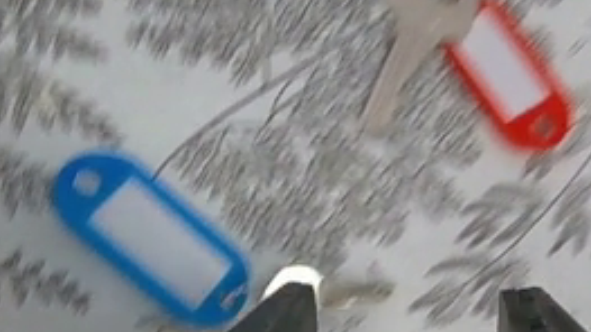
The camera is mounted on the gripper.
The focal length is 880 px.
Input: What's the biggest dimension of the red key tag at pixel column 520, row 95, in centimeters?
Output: 3.9 centimeters
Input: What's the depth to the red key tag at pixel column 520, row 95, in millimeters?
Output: 234 millimeters
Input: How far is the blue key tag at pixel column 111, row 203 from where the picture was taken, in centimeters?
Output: 19.1 centimeters
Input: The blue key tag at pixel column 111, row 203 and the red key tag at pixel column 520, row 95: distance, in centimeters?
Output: 10.7 centimeters
